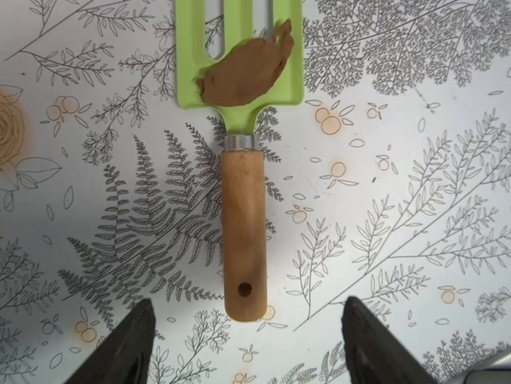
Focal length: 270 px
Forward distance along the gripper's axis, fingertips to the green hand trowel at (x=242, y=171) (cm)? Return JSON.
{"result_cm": 5.3}
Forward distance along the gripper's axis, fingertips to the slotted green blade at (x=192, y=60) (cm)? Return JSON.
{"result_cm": 9.2}
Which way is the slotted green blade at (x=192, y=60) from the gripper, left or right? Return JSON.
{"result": "left"}
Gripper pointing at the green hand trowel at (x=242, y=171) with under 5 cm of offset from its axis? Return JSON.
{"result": true}
